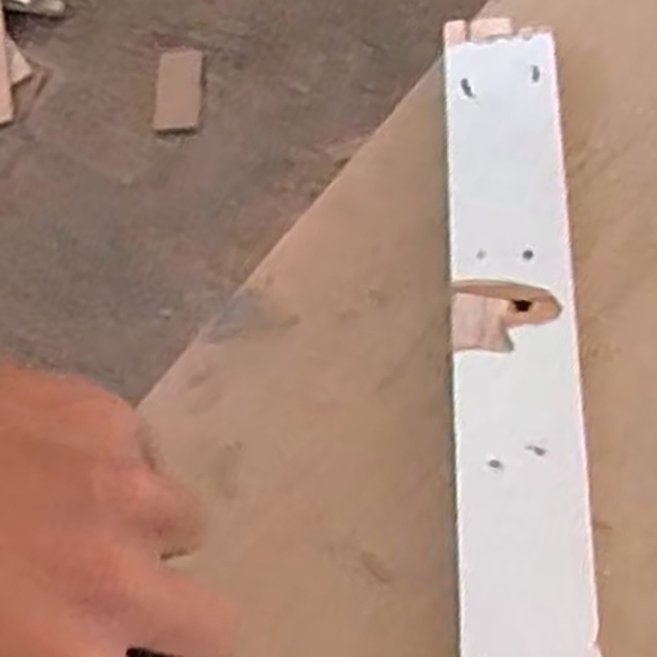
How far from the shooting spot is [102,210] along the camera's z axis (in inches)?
51.16

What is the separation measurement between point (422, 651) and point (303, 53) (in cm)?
110.8

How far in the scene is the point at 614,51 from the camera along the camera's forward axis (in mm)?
441

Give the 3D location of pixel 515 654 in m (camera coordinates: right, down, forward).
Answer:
(0.062, 0.107, 0.348)

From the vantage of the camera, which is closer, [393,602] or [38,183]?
[393,602]

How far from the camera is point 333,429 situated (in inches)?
15.74

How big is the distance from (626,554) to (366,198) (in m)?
0.170

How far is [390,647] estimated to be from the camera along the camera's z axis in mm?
369

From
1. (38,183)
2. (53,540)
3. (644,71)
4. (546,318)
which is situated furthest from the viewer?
(38,183)

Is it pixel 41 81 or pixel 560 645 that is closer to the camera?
pixel 560 645

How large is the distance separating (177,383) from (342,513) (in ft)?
0.274

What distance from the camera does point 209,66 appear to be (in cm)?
136.5

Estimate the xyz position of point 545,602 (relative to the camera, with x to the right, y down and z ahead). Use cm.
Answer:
(7.3, 9.2, 35.3)

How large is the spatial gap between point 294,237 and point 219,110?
963 millimetres

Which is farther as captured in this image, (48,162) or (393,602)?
(48,162)

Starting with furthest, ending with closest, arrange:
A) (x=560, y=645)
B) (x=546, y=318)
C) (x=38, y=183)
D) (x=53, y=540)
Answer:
(x=38, y=183) > (x=546, y=318) > (x=560, y=645) > (x=53, y=540)

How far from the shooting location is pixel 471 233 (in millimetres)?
398

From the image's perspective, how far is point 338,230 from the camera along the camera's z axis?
423 millimetres

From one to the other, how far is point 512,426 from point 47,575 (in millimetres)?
176

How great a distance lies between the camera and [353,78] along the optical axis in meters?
1.334

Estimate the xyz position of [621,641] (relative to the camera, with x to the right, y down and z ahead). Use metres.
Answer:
(0.101, 0.107, 0.360)

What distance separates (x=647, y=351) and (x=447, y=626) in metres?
0.129

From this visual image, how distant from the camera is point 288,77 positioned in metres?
1.346
